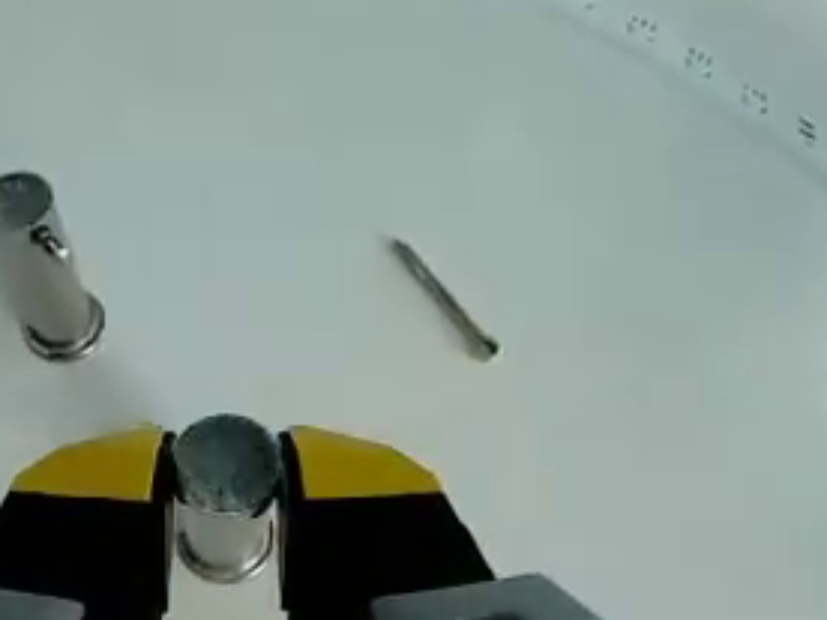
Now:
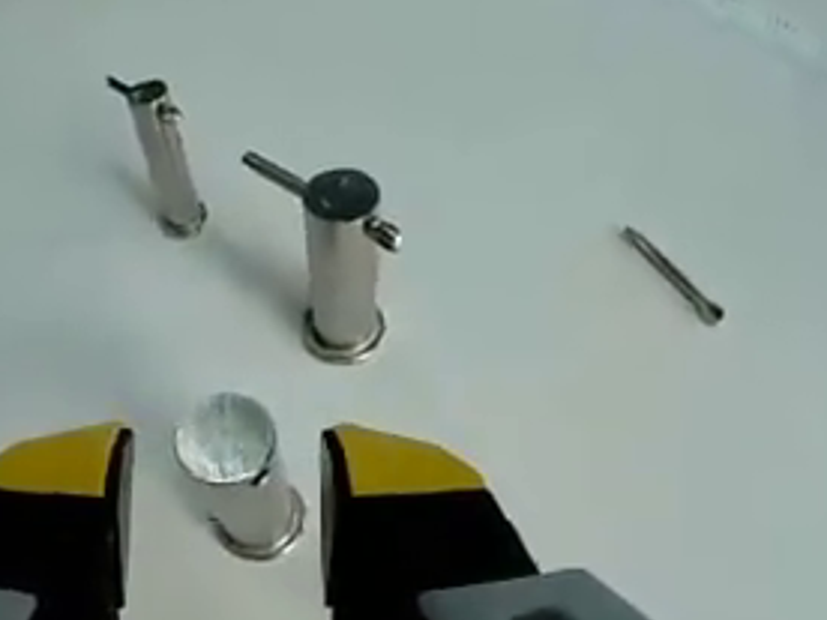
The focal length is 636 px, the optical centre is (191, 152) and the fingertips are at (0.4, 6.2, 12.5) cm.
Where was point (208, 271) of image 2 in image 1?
out of view
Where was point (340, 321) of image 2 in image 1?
[45, 320]
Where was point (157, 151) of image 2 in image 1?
out of view
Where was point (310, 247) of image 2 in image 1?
out of view
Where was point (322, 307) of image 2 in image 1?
[24, 305]
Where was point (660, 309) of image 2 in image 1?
[425, 334]
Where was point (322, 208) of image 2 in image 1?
out of view
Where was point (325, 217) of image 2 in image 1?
out of view
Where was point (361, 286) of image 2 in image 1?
[58, 287]
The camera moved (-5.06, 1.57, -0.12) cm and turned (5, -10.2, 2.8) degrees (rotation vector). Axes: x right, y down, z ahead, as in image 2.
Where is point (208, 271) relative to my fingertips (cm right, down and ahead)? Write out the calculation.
In image 1: out of view, so can't triangulate
Estimated depth ≈ 22.3 cm
Right of the camera = (x - centre x) × depth / focal length = (208 - 191) × 22.3 / 636 = 0.6 cm
Down from the camera = (y - centre y) × depth / focal length = (271 - 152) × 22.3 / 636 = 4.2 cm
Offset = (right, down, depth) - fingertips = (0.6, 4.2, 22.3) - (0.4, 6.2, 12.5) = (0.2, -2.0, 9.8) cm
Between the fingers? no
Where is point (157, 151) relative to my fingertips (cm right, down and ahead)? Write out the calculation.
In image 1: out of view, so can't triangulate
Estimated depth ≈ 21.1 cm
Right of the camera = (x - centre x) × depth / focal length = (157 - 191) × 21.1 / 636 = -1.1 cm
Down from the camera = (y - centre y) × depth / focal length = (151 - 152) × 21.1 / 636 = 0.0 cm
Offset = (right, down, depth) - fingertips = (-1.1, 0.0, 21.1) - (0.4, 6.2, 12.5) = (-1.5, -6.2, 8.6) cm
Between the fingers? no
